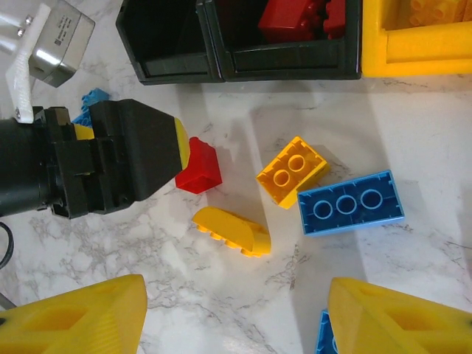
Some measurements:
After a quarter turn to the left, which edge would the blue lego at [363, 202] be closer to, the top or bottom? top
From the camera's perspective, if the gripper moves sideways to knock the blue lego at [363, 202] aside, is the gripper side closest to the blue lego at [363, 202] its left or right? right
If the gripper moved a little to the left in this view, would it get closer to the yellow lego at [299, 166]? no
